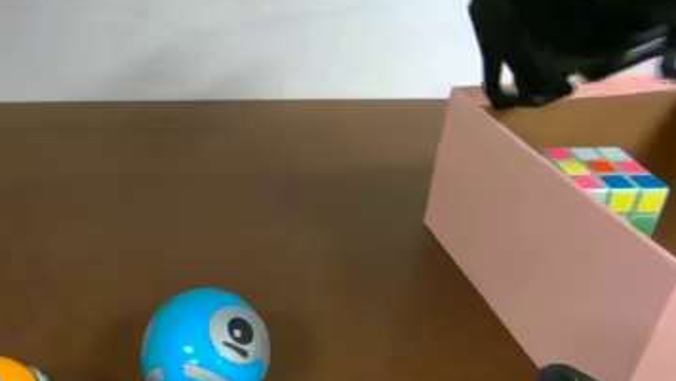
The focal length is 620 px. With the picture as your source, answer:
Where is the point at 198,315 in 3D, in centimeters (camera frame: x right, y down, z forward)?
(-6.0, 5.4, 26.1)

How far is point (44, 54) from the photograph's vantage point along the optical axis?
1.805 feet

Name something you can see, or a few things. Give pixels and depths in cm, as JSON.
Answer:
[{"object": "blue ball", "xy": [208, 353], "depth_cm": 25.5}, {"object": "multicoloured cube", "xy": [612, 181], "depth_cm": 40.3}]

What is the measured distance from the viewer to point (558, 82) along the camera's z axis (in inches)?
11.84

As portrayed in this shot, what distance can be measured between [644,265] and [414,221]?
19.9 centimetres

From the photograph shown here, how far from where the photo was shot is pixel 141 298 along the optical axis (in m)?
0.352

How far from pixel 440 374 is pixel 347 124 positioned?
0.982ft

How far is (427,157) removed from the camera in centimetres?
54.1

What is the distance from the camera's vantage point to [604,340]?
29.2 centimetres

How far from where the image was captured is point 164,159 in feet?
1.632

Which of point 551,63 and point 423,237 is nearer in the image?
point 551,63

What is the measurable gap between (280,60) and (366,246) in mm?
256

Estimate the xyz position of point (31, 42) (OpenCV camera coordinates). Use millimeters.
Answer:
(-287, -139, 542)

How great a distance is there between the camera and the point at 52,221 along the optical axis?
1.337ft

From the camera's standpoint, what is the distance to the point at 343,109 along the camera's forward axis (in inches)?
24.10

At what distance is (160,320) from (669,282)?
0.665 ft

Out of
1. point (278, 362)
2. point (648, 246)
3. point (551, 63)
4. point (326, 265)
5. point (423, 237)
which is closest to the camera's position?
point (648, 246)

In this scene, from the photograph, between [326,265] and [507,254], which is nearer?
[507,254]
